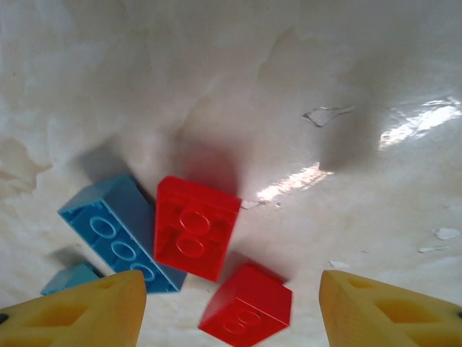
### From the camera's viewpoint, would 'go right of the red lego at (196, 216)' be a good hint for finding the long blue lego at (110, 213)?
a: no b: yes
a: no

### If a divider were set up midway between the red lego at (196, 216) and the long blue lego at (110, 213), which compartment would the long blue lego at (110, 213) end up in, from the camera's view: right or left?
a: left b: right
a: left

